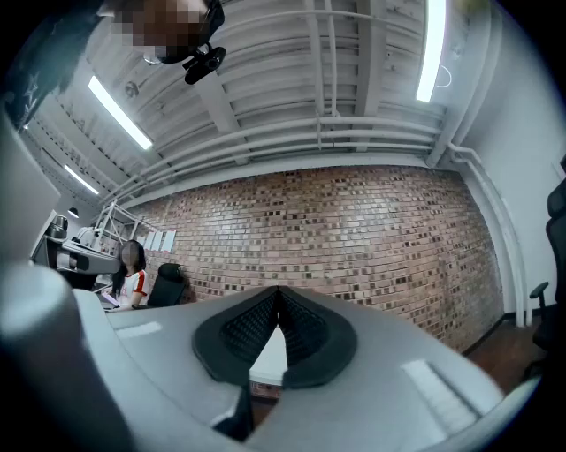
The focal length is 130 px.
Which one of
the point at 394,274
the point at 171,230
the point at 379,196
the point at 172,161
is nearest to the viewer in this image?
the point at 394,274

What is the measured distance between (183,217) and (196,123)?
1.320 meters

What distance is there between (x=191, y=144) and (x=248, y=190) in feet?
4.360

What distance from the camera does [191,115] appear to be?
1.275 meters

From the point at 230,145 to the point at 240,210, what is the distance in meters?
0.955

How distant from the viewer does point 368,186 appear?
122.0 cm

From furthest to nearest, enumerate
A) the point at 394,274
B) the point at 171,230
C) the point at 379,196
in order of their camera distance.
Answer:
1. the point at 171,230
2. the point at 379,196
3. the point at 394,274

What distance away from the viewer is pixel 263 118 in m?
1.438

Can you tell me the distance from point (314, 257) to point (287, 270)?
0.237 meters

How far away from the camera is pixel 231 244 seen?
1219mm

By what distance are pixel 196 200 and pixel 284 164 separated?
4.127 feet

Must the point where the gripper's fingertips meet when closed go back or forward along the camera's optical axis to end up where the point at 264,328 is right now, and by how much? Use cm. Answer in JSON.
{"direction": "back", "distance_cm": 2.5}

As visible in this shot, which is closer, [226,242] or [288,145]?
[226,242]

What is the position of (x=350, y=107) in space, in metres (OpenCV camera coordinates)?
(0.867, -1.379, 1.224)

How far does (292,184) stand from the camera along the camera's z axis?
141.0 centimetres

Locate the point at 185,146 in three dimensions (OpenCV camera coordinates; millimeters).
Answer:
(-1511, -1169, 1692)

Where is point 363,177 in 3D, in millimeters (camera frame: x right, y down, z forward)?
(925, -467, 1287)

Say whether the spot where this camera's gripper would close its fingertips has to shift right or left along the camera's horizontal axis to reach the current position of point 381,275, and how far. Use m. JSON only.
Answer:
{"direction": "right", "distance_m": 0.795}

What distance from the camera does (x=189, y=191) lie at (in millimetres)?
1759

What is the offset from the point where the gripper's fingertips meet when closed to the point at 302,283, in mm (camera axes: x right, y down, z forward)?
(174, 442, 840)

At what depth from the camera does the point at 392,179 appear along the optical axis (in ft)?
3.942

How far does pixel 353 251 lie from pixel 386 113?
70.28 inches

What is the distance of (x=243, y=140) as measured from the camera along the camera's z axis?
5.146 ft

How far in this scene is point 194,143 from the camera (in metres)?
1.672

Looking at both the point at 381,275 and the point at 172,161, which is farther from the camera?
the point at 172,161

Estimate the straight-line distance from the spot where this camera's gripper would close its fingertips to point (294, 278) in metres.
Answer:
0.967

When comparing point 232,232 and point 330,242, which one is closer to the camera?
point 330,242
